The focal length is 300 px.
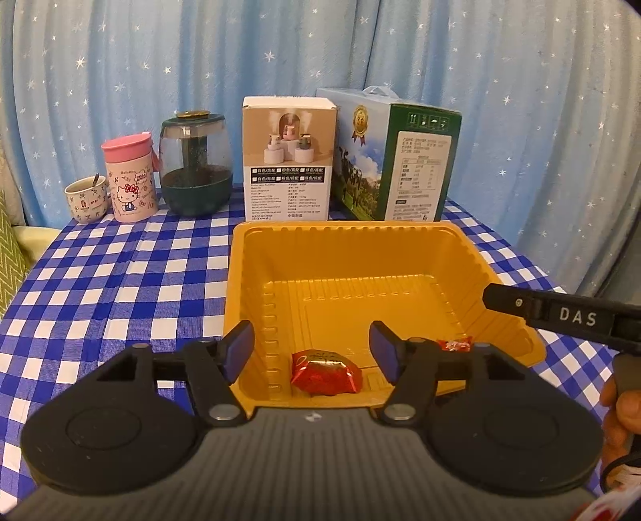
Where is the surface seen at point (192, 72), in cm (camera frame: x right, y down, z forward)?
(-28.5, -43.3, 57.9)

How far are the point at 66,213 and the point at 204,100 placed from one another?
2.274 ft

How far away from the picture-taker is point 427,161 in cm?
37.9

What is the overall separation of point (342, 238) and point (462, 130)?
0.577 metres

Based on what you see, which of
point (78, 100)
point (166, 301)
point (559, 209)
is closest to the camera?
point (166, 301)

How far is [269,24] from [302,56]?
0.184 metres

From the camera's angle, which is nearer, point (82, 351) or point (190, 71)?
point (82, 351)

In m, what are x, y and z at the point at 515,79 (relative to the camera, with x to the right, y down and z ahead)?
(0.536, -0.460, 0.550)

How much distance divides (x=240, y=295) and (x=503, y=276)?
0.373m

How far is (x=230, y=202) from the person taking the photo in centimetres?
52.1

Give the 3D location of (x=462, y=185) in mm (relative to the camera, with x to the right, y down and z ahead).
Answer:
(425, -192, 753)

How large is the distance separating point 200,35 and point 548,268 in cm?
130.3

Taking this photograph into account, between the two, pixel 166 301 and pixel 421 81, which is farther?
pixel 421 81

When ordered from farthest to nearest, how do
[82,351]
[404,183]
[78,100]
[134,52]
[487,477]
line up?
[78,100] → [134,52] → [404,183] → [82,351] → [487,477]

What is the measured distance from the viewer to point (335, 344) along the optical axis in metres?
0.279

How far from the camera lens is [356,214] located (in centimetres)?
45.9

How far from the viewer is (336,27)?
0.475m

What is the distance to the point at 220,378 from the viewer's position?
0.073m

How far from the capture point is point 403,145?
356 mm

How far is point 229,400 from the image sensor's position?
0.064m

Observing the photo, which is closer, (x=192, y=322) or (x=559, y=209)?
(x=192, y=322)

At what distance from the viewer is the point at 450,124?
0.357 metres

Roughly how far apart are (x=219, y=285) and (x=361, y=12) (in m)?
0.636
